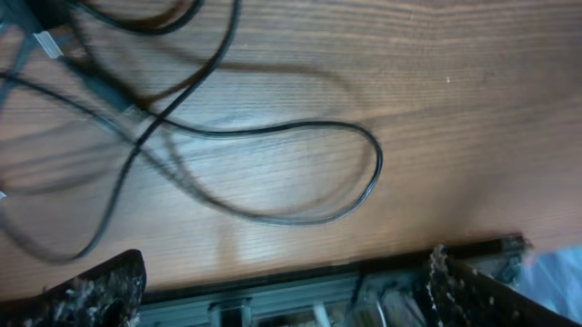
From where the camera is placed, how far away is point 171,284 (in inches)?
12.31

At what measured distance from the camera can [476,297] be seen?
74 millimetres

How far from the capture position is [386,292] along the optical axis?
14.24 inches

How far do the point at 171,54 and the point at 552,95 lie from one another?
1.031ft

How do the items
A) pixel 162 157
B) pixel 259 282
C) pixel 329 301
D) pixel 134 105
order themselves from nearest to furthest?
pixel 134 105
pixel 162 157
pixel 259 282
pixel 329 301

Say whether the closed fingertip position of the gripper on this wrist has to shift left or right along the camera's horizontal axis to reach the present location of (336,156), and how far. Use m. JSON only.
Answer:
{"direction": "right", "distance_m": 0.039}

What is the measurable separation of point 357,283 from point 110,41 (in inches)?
13.40

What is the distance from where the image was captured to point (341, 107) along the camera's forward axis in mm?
223

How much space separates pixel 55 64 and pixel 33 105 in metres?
0.032

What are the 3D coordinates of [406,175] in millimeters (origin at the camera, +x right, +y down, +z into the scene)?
(111, 11, 285)

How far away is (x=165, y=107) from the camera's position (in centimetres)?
19.5

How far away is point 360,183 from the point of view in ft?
0.911

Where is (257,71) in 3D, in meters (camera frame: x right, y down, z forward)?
(-0.023, -0.061, 0.193)

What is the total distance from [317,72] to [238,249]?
19.3 cm

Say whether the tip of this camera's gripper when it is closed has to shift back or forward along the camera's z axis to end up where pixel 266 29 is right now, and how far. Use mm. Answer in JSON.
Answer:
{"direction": "forward", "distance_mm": 83}

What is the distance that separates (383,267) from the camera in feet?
1.188

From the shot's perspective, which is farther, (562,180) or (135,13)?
(562,180)

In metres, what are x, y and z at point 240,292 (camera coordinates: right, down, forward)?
(-0.057, 0.141, 0.325)

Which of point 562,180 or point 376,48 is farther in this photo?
point 562,180

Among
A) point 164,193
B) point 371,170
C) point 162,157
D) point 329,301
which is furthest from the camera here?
point 329,301

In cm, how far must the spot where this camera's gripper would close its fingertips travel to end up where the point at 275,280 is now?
26.2

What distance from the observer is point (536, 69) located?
238mm

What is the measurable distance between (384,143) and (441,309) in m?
0.178

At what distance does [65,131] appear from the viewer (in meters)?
0.190

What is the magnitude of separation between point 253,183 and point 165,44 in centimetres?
12.4

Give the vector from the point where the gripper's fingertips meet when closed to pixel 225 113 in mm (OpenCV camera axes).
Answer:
(-46, -69, 111)

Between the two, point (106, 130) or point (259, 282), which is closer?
point (106, 130)
